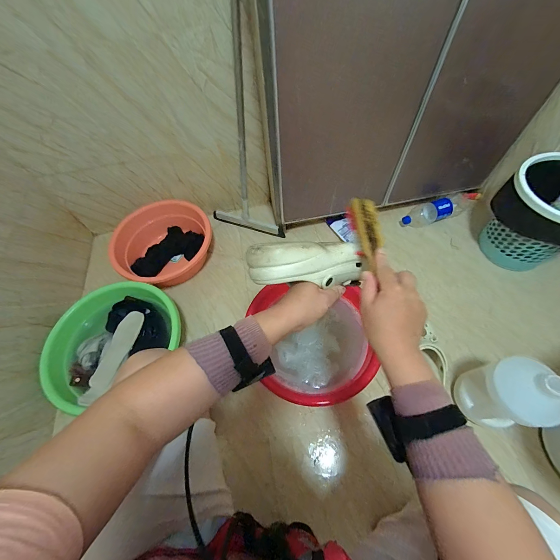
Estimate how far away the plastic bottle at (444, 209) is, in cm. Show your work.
Edge pixels: (399, 221), (479, 197)
Real size ≈ 31.1 cm
Size in pixels = √((479 - 399)² + (221 - 197)²) = 84 px
Focal length ≈ 270 px
Depth = focal length × real size / size in pixels = 270 × 31.1 / 84 = 100.0 cm
